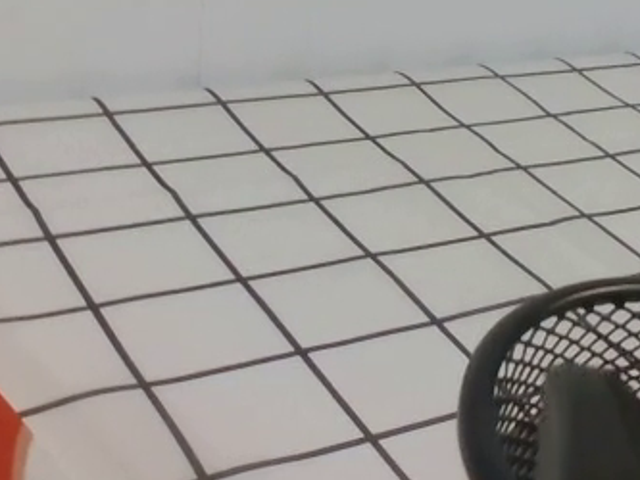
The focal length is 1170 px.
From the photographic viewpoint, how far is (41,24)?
1.514ft

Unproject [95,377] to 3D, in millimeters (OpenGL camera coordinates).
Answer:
(-63, -39, -334)

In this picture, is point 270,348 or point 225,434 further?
point 270,348

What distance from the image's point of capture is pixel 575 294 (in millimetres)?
206

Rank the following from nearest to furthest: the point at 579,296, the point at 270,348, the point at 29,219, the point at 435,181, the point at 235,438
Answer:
the point at 579,296, the point at 235,438, the point at 270,348, the point at 29,219, the point at 435,181

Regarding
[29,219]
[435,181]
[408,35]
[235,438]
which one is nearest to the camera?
[235,438]

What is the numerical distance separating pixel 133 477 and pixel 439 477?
8.0 centimetres

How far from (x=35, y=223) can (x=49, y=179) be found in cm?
3.3

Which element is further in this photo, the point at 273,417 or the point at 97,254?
the point at 97,254

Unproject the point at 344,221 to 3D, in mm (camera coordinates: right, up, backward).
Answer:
(9, 7, -429)

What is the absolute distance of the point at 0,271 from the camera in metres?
0.375

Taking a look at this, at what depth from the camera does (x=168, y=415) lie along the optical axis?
323 mm

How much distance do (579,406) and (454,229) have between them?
338mm

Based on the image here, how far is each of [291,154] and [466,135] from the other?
8.5 cm

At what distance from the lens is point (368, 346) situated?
36.3cm

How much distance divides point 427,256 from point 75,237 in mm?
122

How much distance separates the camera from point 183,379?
0.337 m

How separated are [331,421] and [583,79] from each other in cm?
31.3

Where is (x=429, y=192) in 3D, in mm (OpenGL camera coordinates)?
(43, 18, -456)

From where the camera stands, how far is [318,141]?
0.485 m

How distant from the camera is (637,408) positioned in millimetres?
98

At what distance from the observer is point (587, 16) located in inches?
23.29

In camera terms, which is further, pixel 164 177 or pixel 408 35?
pixel 408 35
